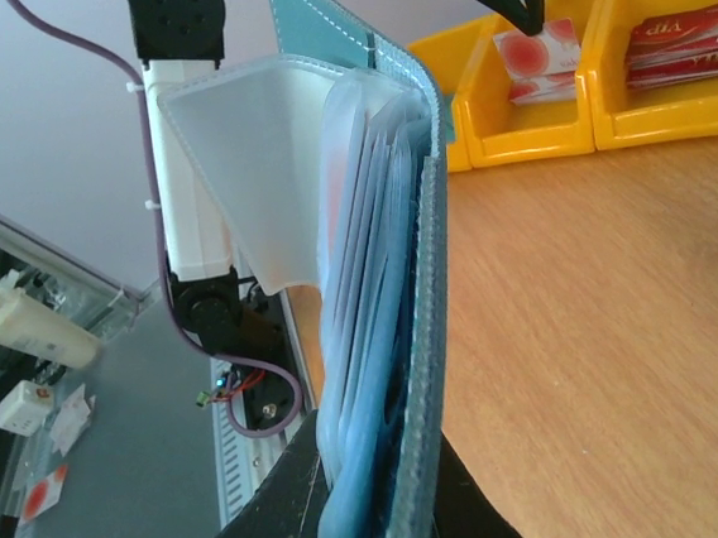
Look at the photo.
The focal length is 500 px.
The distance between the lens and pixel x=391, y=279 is 2.6 inches.
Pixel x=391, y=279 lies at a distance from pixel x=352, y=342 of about 0.4 inches.
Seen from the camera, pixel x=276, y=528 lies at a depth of 2.2 inches.
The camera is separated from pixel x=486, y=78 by 20.0 inches.
